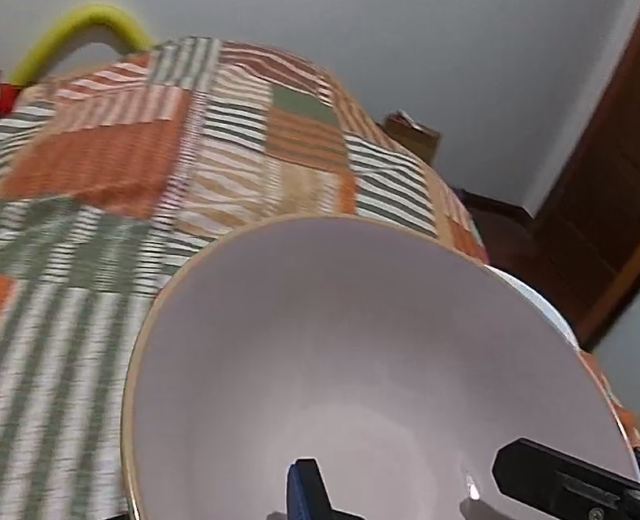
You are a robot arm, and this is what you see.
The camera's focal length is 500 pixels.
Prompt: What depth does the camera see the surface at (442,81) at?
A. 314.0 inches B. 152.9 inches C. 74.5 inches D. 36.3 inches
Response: C.

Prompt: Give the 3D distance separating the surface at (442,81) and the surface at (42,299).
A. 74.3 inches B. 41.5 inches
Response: A.

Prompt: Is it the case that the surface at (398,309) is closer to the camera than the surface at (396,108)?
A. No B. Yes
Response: B.

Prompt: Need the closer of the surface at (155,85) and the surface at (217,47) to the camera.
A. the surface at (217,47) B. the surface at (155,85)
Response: B.

